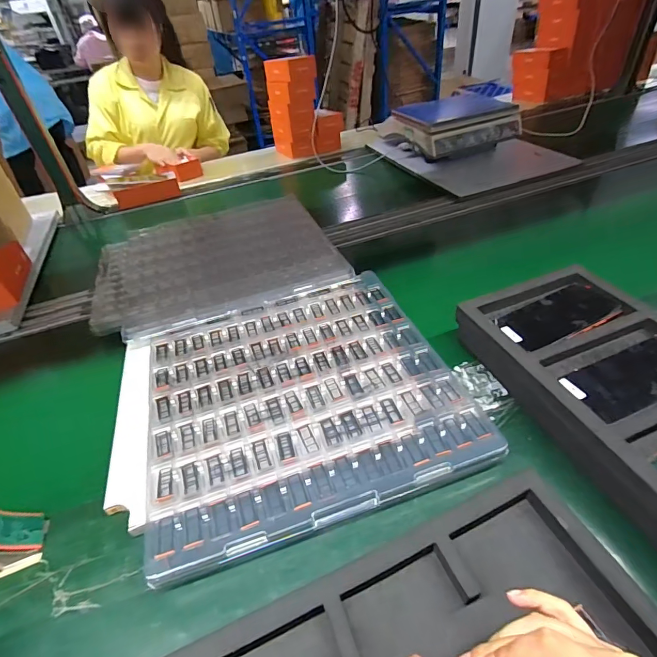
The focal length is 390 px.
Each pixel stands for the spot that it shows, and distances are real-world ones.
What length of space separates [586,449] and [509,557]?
14.1 cm

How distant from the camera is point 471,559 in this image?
366mm

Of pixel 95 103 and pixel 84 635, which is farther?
pixel 95 103

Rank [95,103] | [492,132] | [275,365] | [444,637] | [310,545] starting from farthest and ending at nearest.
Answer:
[95,103] > [492,132] > [275,365] > [310,545] > [444,637]

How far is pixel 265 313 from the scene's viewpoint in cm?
66.2

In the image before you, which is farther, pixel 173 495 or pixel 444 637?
pixel 173 495

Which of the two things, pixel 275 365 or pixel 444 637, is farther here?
pixel 275 365

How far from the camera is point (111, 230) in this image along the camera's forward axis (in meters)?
1.202

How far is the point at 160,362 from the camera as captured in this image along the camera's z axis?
0.587 m

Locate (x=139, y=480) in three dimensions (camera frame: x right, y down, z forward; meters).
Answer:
(-0.214, 0.172, 0.445)

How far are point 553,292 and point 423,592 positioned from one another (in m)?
0.455

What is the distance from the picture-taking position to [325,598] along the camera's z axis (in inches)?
13.70

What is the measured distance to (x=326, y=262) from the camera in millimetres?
739

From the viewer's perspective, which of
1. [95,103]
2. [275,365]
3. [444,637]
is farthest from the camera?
[95,103]

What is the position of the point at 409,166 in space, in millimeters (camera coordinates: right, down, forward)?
(248, -493, 1197)

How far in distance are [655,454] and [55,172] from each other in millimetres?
1322

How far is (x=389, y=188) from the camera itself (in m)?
1.245

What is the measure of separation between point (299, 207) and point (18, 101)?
710 millimetres

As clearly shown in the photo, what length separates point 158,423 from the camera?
0.504m

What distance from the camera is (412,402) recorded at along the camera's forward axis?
19.70 inches

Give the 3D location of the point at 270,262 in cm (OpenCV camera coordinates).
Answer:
(-10.9, -12.6, 74.4)

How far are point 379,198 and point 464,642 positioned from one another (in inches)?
46.24

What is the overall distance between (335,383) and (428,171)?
2.800 feet
